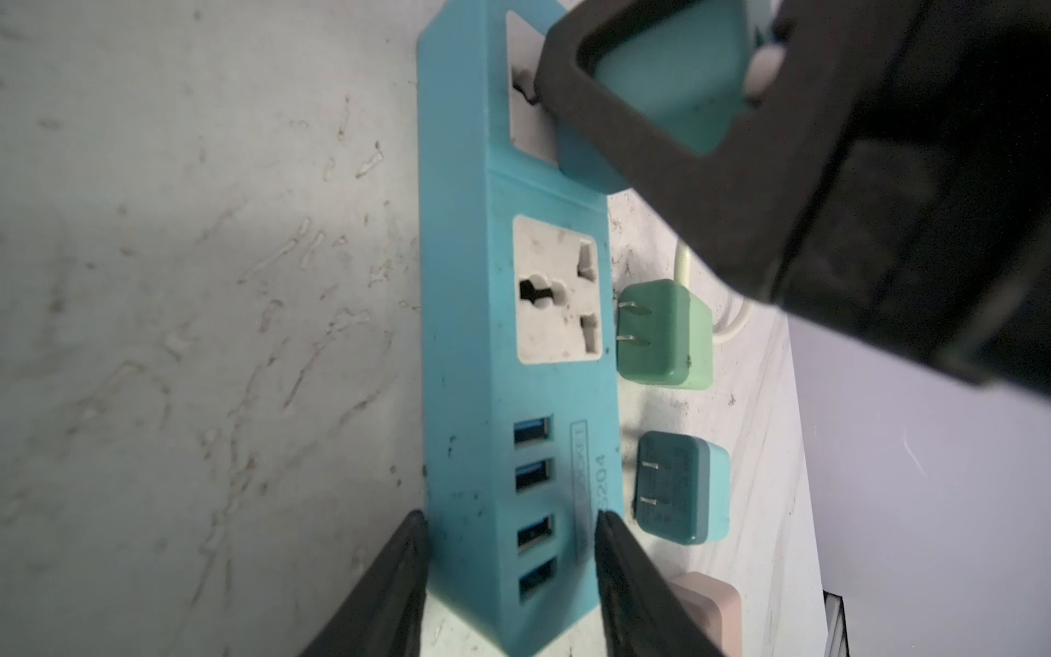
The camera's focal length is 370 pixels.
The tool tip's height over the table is 2 cm.
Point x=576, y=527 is 3 cm above the table.
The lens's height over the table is 9 cm.
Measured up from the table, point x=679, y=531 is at 2 cm.
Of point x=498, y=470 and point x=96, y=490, point x=96, y=490 is lower.
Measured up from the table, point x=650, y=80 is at 6 cm.
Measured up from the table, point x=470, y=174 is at 2 cm.
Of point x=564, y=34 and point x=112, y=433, point x=112, y=433 is lower.
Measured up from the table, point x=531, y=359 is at 3 cm.
